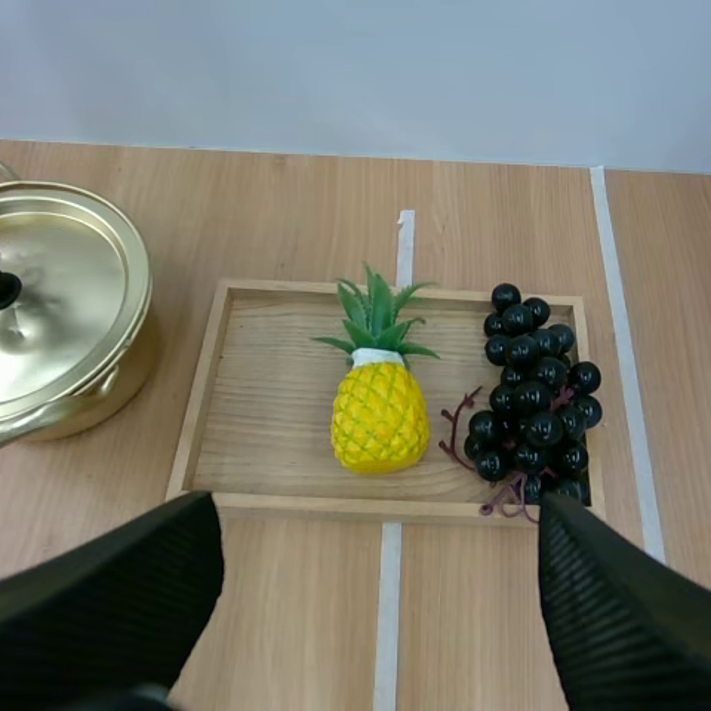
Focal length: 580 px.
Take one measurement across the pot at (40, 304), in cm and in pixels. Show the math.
Real size ~ 16.4 cm
Edge pixels: (62, 184), (62, 437)
Size in pixels = 437 - 184 = 253 px
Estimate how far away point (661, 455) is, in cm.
38.9
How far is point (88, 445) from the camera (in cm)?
37.1
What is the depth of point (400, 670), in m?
0.323
